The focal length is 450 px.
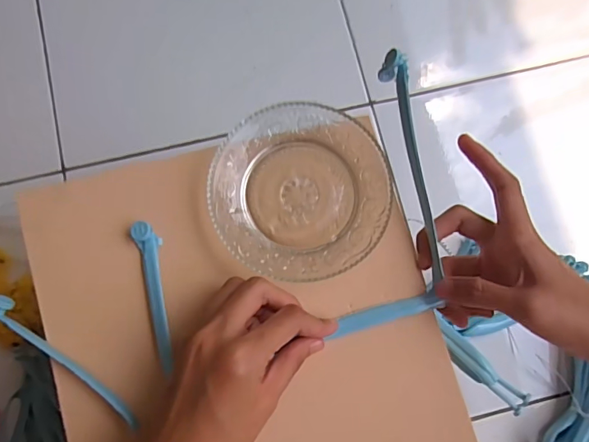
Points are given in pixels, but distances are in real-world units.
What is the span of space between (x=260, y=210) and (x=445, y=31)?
0.458 metres

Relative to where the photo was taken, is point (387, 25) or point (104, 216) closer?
point (104, 216)

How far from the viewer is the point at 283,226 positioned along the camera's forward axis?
29.4 centimetres

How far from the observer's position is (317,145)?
0.302m

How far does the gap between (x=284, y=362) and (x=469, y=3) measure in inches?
22.10

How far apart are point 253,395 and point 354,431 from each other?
9.2cm

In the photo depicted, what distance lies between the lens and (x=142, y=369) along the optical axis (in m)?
0.278

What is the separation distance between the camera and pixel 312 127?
30.0 cm

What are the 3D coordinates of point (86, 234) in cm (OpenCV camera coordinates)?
(-13.7, 0.9, 29.4)

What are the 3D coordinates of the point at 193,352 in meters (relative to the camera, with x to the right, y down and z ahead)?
(-0.052, 0.068, 0.231)

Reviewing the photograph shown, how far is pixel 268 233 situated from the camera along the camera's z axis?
0.293m

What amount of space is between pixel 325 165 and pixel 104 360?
189mm

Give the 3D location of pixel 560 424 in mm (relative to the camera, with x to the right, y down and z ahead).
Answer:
(290, 222, 482)

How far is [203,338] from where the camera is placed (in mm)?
231

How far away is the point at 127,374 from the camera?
0.278 m

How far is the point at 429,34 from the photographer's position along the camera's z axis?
23.81 inches

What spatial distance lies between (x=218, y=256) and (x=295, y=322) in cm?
7.6

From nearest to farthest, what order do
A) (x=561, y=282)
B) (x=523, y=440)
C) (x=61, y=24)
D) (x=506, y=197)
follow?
(x=561, y=282) < (x=506, y=197) < (x=523, y=440) < (x=61, y=24)

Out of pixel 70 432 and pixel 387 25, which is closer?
pixel 70 432

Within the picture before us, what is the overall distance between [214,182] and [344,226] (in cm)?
8.9

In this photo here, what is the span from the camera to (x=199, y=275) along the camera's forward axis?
28.9 cm

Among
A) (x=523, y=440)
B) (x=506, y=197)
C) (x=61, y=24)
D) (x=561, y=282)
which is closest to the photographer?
(x=561, y=282)
